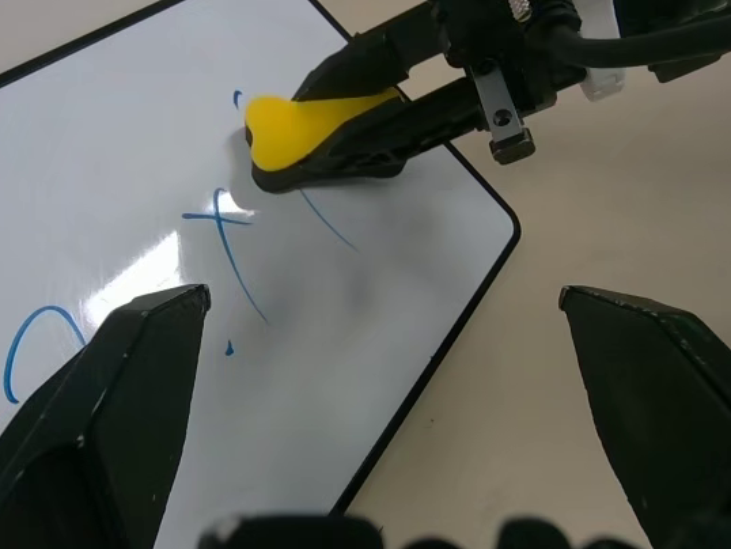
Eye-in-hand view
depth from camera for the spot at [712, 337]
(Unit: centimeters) Approximately 7.5 centimeters.
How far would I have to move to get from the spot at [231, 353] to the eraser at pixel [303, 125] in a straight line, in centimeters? Roughly 9.4 centimeters in a straight line.
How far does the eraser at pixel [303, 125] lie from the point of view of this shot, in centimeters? Close to 21.4 centimeters.
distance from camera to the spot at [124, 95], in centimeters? Depth: 20.7 centimeters.
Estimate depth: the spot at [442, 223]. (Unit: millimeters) Close to 267 millimeters.
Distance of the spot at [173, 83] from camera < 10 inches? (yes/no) yes
